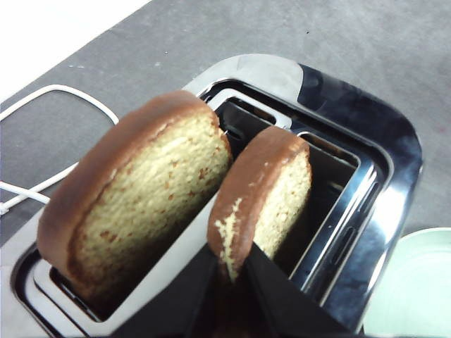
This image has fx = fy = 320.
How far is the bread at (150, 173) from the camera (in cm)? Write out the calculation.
Real size ≈ 9.8 cm
Opposite edges: (62, 275), (208, 107)
Apparent size = √((208 - 62)² + (275 - 107)²) = 223 px
Distance from the camera = focal length · real size / apparent size = 320 · 9.8 / 223 = 14.1 cm
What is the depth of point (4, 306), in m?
0.140
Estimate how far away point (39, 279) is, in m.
0.145
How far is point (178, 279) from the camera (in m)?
0.089
